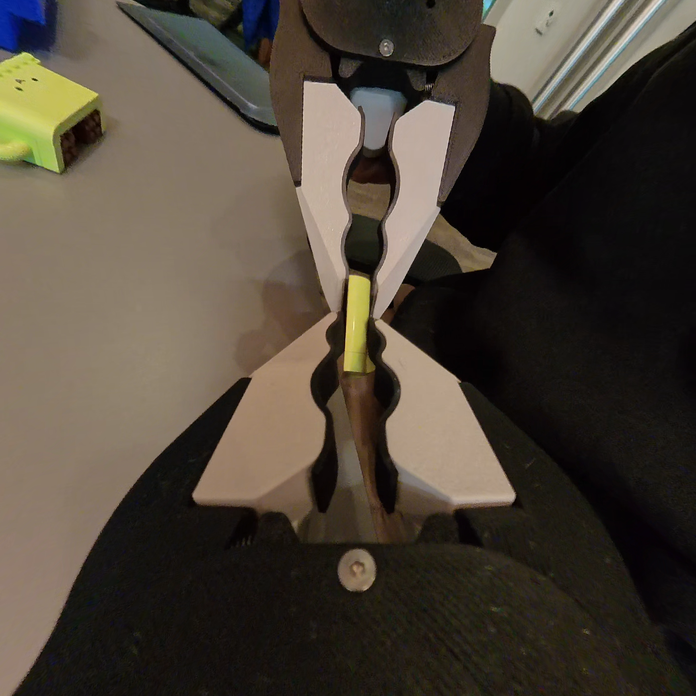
Quick check: how far is point column 188, row 315 from point column 399, row 100? Use millimeters. Just the number. 156
I'd like the distance from the camera to point column 58, row 201. Use millimeters. Just the number. 194
What's the z-distance of point column 399, row 100 from the camera? Use millimeters. Just the number. 151
